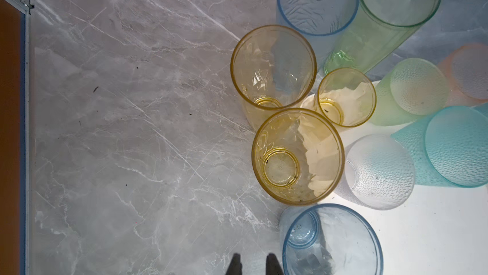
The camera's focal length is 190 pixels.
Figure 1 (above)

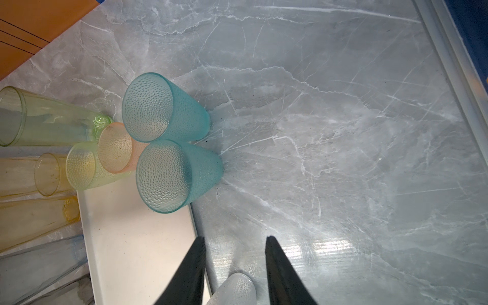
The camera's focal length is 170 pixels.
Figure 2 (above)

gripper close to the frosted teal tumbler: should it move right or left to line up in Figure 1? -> Right
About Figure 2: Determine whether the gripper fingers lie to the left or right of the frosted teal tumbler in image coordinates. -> Right
